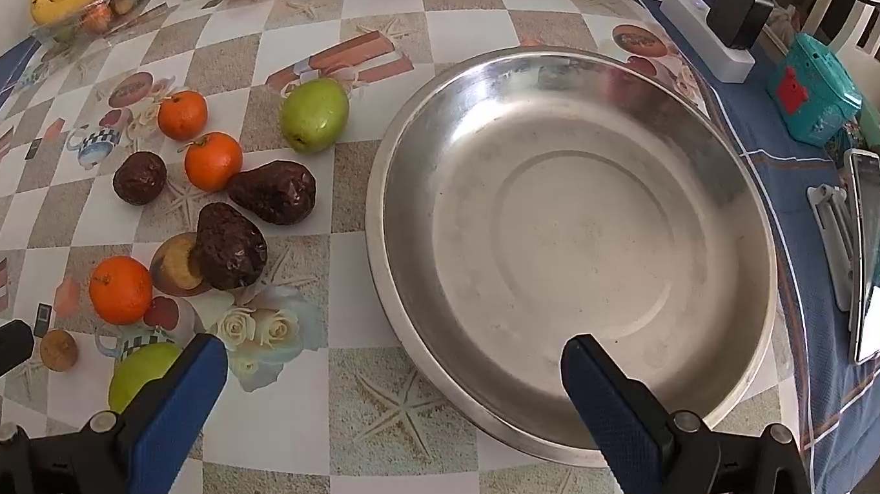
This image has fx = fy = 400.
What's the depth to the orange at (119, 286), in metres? Estimated at 0.166 metres.
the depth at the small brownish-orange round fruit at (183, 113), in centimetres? The small brownish-orange round fruit at (183, 113) sits about 22.4 centimetres away.
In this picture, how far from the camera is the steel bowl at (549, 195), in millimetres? The steel bowl at (549, 195) sits about 204 millimetres away.
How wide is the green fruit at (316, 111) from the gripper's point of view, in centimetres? Looks like 4.2 centimetres.
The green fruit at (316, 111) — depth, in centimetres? The depth is 20.2 centimetres.
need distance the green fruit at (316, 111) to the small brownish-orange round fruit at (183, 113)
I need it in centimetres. About 9.8 centimetres apart.
